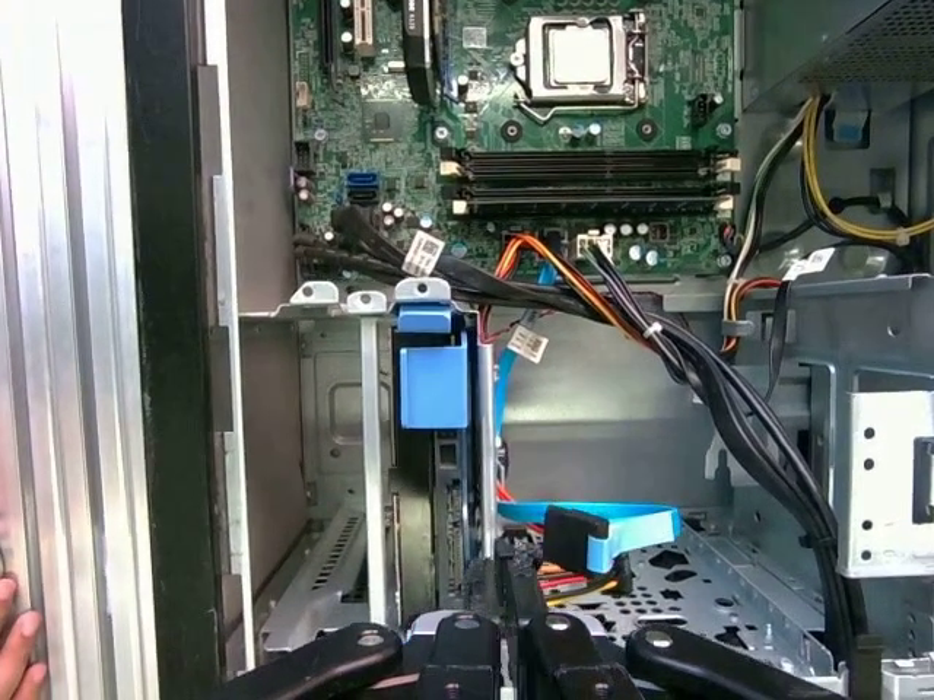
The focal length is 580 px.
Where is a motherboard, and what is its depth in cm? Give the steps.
Location: (569, 123)
Edge pixels: (294, 139), (734, 139)
Apparent size = 734 - 294 = 440 px
Real size: about 24.5 cm
Depth = focal length * real size / apparent size = 580 * 24.5 / 440 = 32.3 cm
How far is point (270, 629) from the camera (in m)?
0.207
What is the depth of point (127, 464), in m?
0.341
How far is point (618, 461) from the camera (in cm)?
34.9
